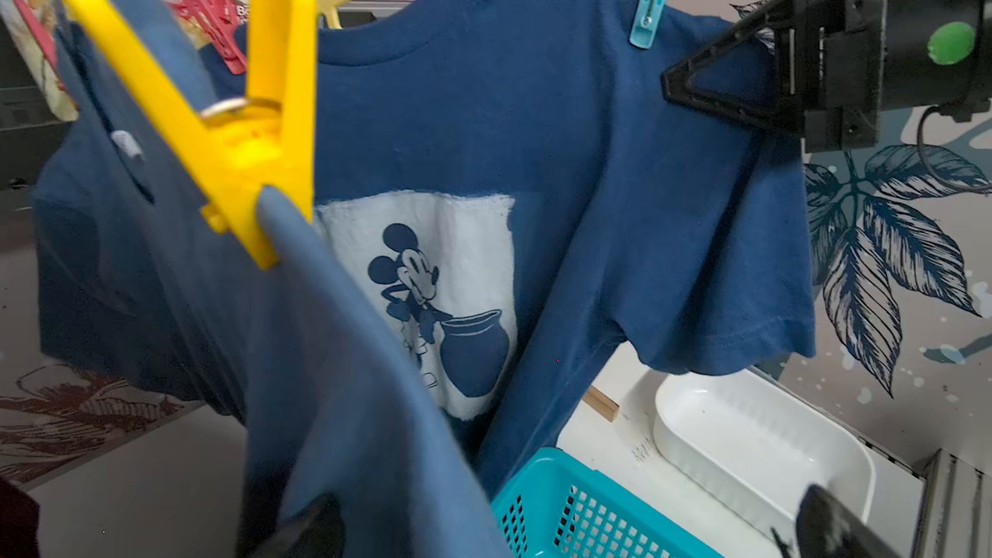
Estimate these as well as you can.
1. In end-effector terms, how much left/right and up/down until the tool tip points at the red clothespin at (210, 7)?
10.5 inches to the left, 3.5 inches up
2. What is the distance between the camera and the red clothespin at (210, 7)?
13.4 inches
